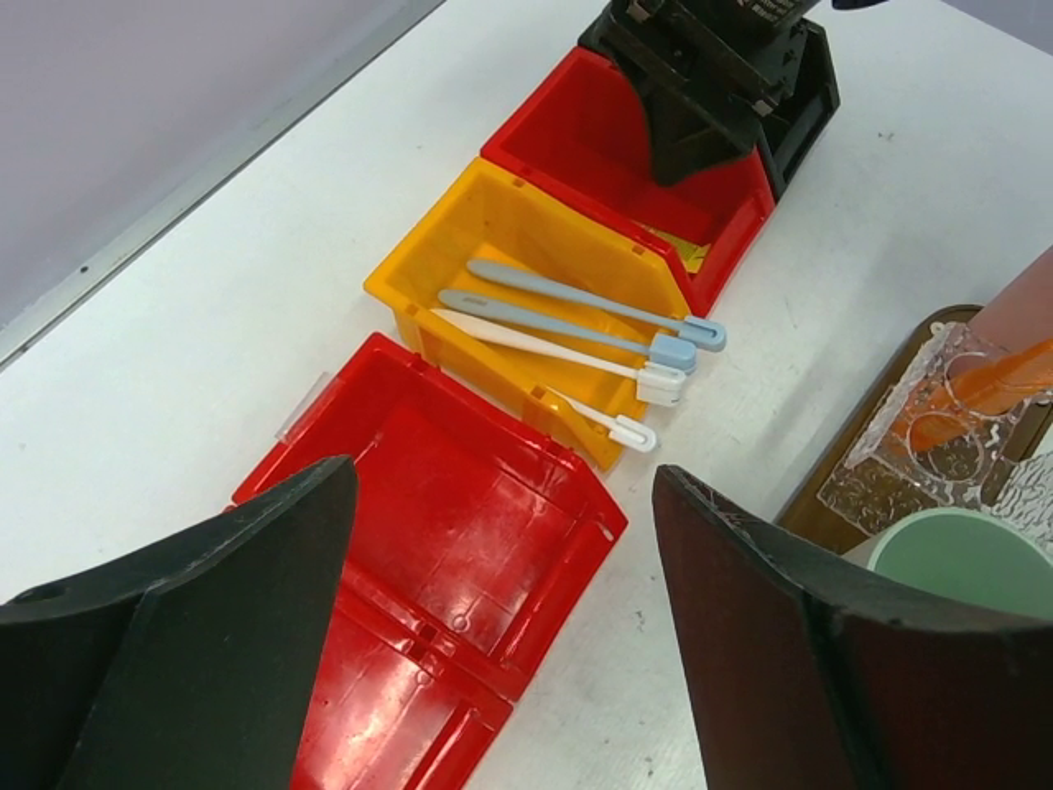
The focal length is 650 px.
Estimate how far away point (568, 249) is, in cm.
42.8
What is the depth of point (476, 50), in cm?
55.5
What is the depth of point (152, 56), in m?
0.434
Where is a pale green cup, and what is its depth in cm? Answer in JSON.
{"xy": [948, 552], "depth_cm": 28.8}
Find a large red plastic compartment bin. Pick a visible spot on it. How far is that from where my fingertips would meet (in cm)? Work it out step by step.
Where the fingertips would meet: pixel (501, 477), depth ≈ 14.9 cm
Large red plastic compartment bin: pixel (576, 140), depth ≈ 51.8 cm
Forward = object depth - fingertip depth = 51.8 - 14.9 = 36.9 cm
Right of the fingertips ≈ 4.8 cm
Down from the fingertips ≈ -22.7 cm
Total distance = sqrt(forward^2 + right^2 + down^2) = sqrt(36.9^2 + 4.8^2 + (-22.7)^2) = 43.6 cm
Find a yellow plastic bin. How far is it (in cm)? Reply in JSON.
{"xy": [496, 218], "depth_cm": 44.7}
